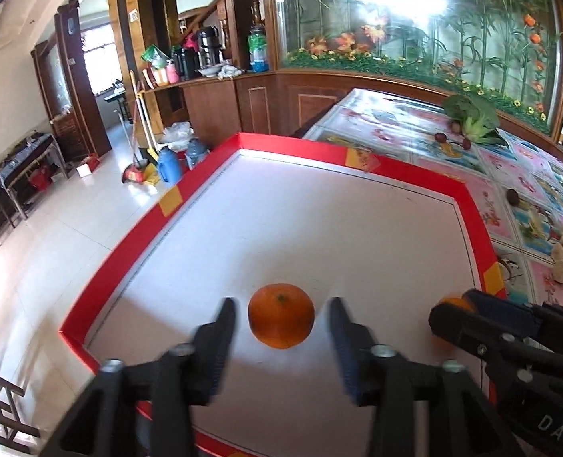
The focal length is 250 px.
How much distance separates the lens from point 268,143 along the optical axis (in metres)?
0.268

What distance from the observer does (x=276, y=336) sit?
0.352 feet

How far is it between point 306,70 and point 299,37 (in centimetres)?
24.0

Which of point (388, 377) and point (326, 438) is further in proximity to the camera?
point (326, 438)

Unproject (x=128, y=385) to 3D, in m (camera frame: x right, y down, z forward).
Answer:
(-0.049, 0.050, 0.056)

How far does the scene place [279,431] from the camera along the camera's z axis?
0.292 feet

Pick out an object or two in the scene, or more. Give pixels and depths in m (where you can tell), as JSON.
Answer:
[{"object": "red-rimmed tray", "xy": [469, 204], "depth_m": 0.190}, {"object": "tiled floor", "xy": [44, 259]}, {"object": "wooden cabinet", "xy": [268, 99], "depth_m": 1.338}, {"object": "orange", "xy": [281, 315], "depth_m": 0.107}]

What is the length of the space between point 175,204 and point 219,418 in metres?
0.169

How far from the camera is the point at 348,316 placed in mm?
96

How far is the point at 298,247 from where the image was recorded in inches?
6.86

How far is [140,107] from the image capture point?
5.047ft

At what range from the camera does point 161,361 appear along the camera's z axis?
64 mm

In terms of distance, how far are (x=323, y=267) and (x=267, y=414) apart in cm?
9.9

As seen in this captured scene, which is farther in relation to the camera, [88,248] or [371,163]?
[88,248]

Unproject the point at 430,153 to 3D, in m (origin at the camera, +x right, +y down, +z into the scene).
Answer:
(0.229, -0.119, 0.316)

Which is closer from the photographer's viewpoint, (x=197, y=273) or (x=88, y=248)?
(x=197, y=273)

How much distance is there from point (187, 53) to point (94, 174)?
1.941m

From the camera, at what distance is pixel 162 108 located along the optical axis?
163.2 cm
